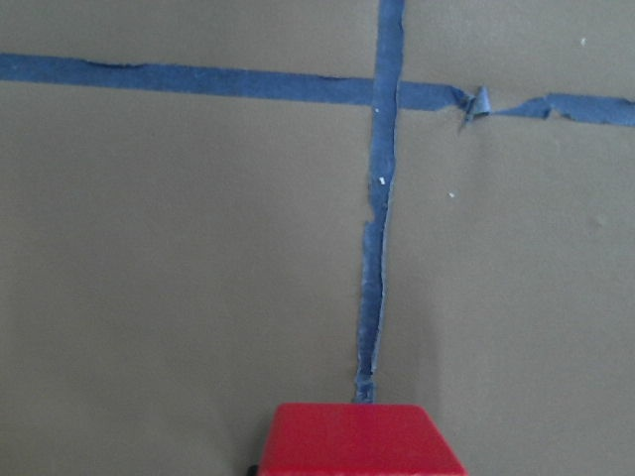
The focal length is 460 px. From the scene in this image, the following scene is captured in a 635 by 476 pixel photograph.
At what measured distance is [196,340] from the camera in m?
0.17

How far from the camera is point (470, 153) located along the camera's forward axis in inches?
6.72

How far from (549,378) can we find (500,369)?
18mm

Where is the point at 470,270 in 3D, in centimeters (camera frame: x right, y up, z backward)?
(5.6, -1.1, -17.0)

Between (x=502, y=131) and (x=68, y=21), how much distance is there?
165 millimetres

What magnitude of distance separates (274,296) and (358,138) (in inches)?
2.59

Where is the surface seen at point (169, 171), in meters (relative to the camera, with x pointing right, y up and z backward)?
(-0.054, 0.026, -0.169)

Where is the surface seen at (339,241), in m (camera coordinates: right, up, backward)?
(0.008, 0.000, -0.170)

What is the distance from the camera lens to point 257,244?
0.555ft

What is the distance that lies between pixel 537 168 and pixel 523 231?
0.079ft

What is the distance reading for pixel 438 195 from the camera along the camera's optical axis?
0.17 meters

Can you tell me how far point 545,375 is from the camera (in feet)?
0.56

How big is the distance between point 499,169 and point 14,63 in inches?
7.20

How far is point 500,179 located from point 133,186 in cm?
13.5

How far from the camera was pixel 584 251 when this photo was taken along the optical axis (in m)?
0.17

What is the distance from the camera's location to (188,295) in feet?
0.55

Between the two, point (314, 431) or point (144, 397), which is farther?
point (144, 397)

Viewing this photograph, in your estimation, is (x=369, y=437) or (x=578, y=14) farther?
(x=578, y=14)

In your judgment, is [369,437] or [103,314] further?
[103,314]

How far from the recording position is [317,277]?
169mm

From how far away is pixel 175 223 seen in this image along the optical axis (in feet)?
0.55
